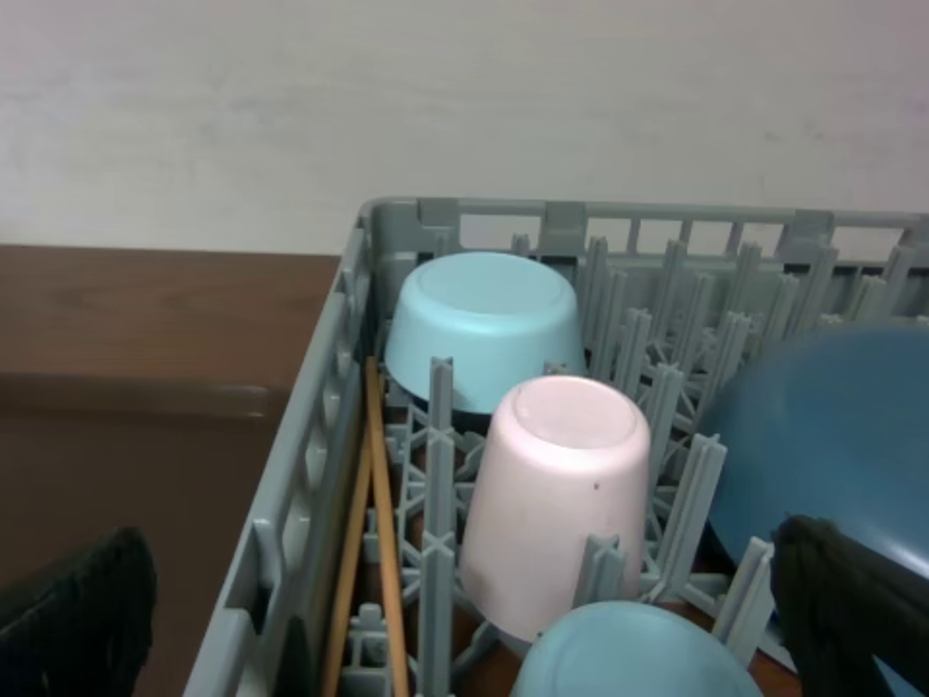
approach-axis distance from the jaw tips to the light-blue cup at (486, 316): 22.4 centimeters
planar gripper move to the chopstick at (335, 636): left by 4.5 centimeters, down by 13.2 centimeters
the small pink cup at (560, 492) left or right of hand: right
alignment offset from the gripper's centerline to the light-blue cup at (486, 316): right by 1.7 centimeters, down by 4.7 centimeters
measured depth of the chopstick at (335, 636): 24.3 centimeters
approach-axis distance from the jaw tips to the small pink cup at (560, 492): 9.9 centimeters
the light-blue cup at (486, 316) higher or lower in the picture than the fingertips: higher
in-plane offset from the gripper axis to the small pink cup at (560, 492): right by 3.6 centimeters, down by 6.1 centimeters
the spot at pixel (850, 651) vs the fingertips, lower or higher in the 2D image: lower
